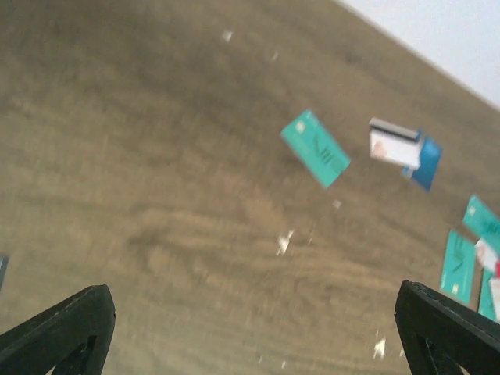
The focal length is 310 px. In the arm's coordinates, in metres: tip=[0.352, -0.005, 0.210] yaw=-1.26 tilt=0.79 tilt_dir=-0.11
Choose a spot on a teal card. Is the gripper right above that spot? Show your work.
Teal card: pixel (320, 152)
Going straight down, the gripper lands at: (170, 286)
Gap right in the image ≈ 0.167 m
Gap up in the image ≈ 0.151 m
Image right, in the arm's axes = (cos(yaw), sin(yaw)) = (cos(-1.26), sin(-1.26)) = (0.306, -0.952)
Image up, in the arm's axes = (-sin(yaw), cos(yaw)) = (0.952, 0.306)
Move = gap right × image right + gap up × image up = 0.167 × (0.306, -0.952) + 0.151 × (0.952, 0.306) = (0.195, -0.113) m
New position = tip + move = (0.352, -0.005) + (0.195, -0.113) = (0.547, -0.118) m
Length of the move = √(0.195² + (-0.113)²) = 0.225 m
Lined up (within 0.02 m)? 0.225 ≥ 0.02, so no
